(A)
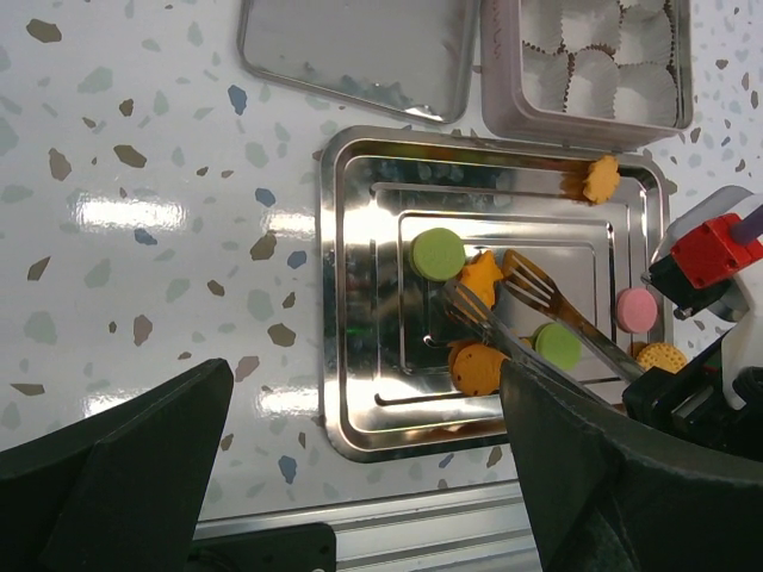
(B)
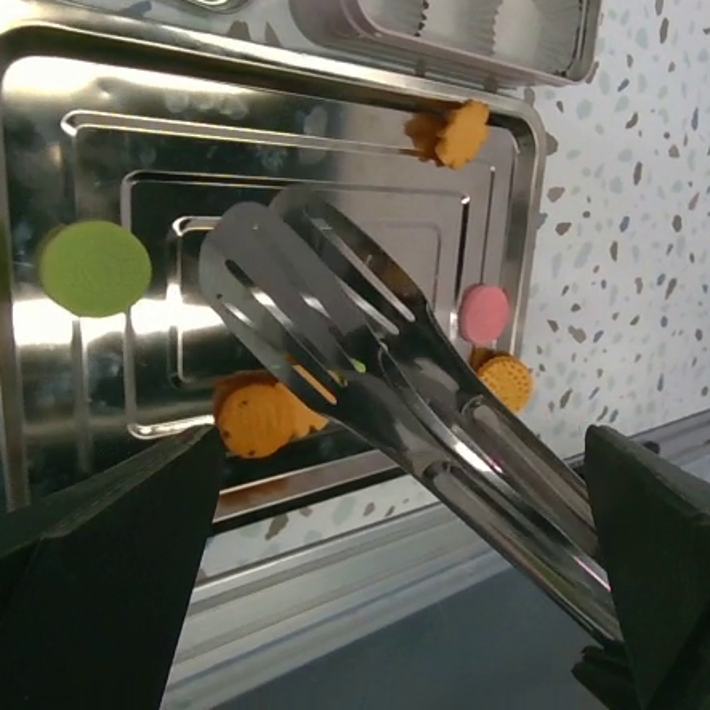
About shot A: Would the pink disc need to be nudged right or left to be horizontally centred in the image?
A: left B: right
A
